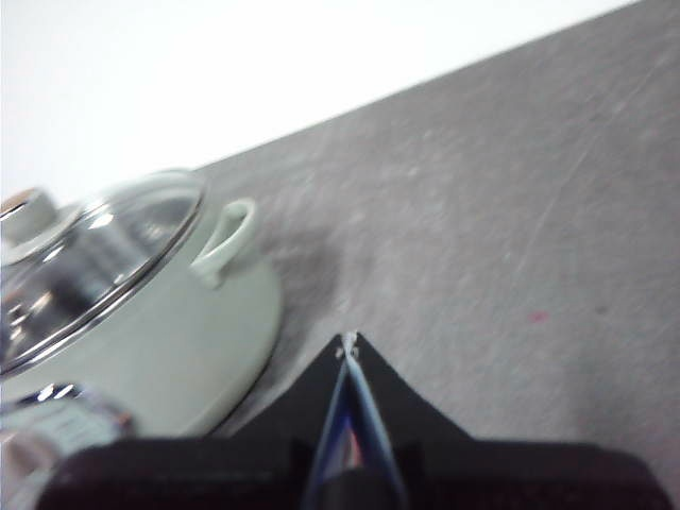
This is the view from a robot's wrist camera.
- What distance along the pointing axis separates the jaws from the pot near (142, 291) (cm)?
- 14.7 cm.
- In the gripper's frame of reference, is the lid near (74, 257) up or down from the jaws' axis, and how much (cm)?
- Down 5.6 cm.
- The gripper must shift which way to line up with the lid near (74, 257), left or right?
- Left.
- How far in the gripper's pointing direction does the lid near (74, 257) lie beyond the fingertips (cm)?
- 20.7 cm.
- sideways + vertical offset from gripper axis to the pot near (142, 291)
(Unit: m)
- Left 0.123 m, down 0.054 m.
